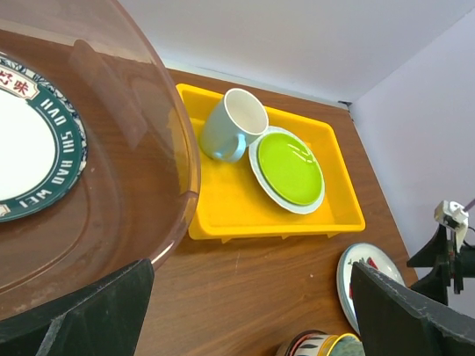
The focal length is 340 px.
1. Hey, can you tell me whether the gripper is to the left of the green-rimmed plate at pixel (33, 134)?
No.
2. To withdraw sideways from the yellow tray at pixel (234, 207), should the gripper move to the left or to the right?
Right.
3. Ignoring horizontal offset, is the green-rimmed plate at pixel (33, 134) down or up from the yellow tray at pixel (234, 207) in the frame?
Up.
